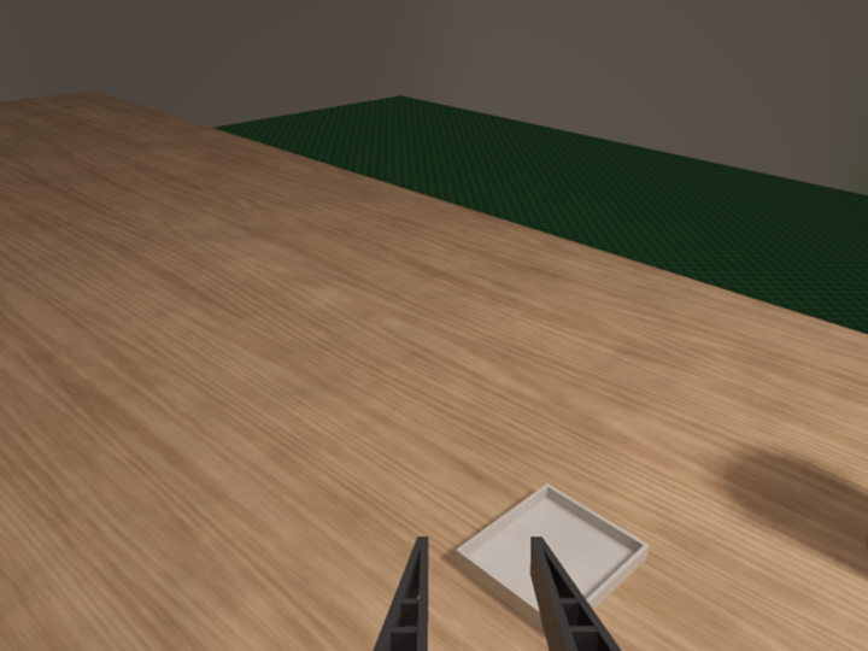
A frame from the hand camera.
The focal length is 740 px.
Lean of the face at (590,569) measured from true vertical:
90 deg
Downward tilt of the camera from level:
28 deg
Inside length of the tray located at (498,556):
0.073 metres
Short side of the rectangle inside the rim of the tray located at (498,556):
0.063 metres
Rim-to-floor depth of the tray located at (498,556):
0.008 metres
